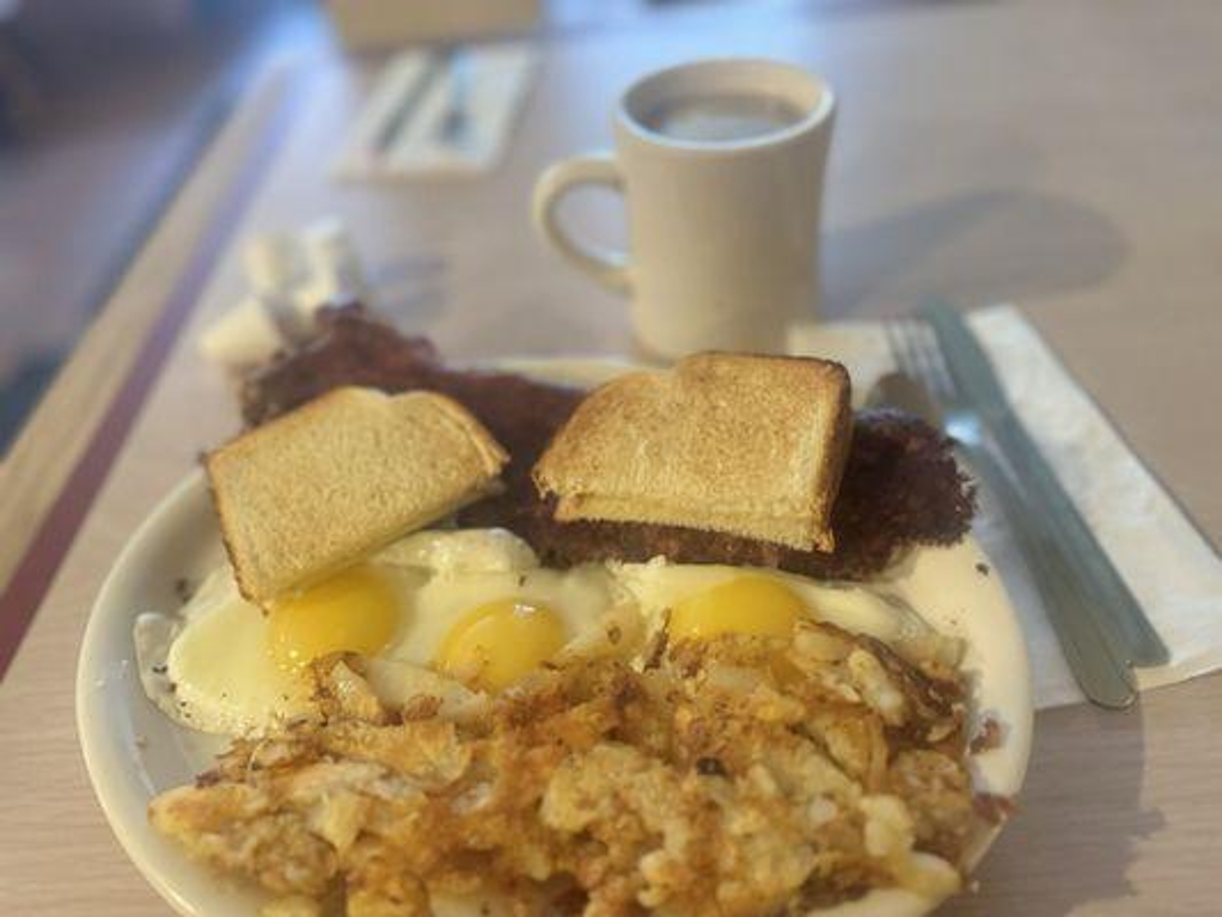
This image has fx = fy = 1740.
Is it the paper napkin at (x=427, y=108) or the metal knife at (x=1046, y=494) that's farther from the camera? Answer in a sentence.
Of the paper napkin at (x=427, y=108) and the metal knife at (x=1046, y=494), the more remote from the camera is the paper napkin.
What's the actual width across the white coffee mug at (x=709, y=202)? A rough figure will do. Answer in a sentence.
A gripper closing on the white coffee mug at (x=709, y=202) needs an opening of about 4in.
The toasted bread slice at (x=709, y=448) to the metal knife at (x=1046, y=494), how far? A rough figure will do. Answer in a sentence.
The toasted bread slice at (x=709, y=448) and the metal knife at (x=1046, y=494) are 4in apart.
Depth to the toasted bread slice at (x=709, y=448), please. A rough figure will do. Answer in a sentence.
The distance between the lens and the toasted bread slice at (x=709, y=448) is 20in.
